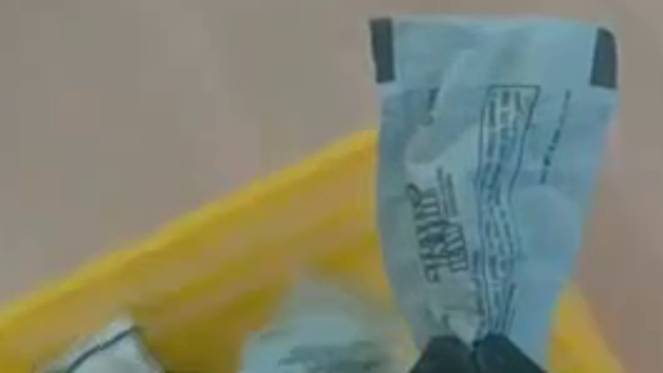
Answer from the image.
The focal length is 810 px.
**Which has the lower depth value, the spot at 261,216 or the spot at 514,349?
a. the spot at 261,216 b. the spot at 514,349**
b.

**How far does the spot at 621,153 sit from the spot at 43,266?
a. 7.3 inches b. 10.8 inches**
a.

**Distance of the spot at 308,78 from the lens?
a. 5.0 inches b. 2.4 inches c. 10.6 inches d. 1.1 inches**
c.

**Quick one: depth of the spot at 621,153?
a. 9.7 inches b. 1.8 inches c. 3.1 inches d. 5.5 inches**
a.

**How far away does the spot at 111,209 sit from the point where this was shot?
a. 22.7 inches b. 106.3 inches c. 10.5 inches d. 49.1 inches**
c.

**What distance is the spot at 8,76 from the camera at?
a. 11.3 inches b. 18.7 inches c. 6.9 inches**
a.

